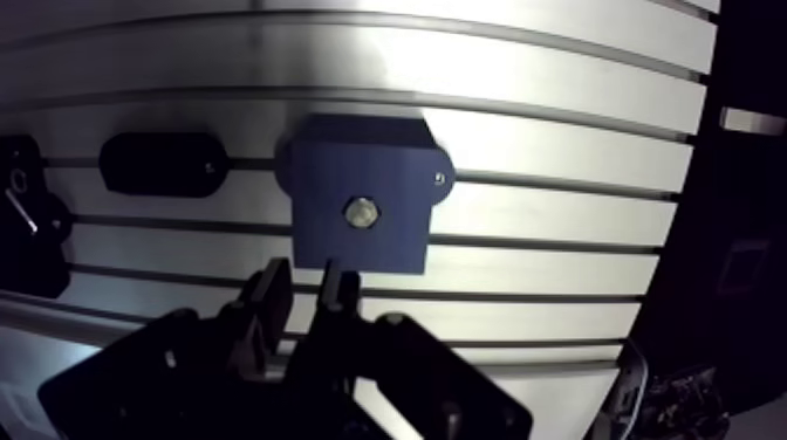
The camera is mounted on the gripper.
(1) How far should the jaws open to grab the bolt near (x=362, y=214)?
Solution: 0.017m
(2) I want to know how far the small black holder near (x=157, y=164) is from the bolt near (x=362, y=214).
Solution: 0.158m
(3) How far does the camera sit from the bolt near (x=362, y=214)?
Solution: 0.233m
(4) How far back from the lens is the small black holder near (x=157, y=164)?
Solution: 0.279m
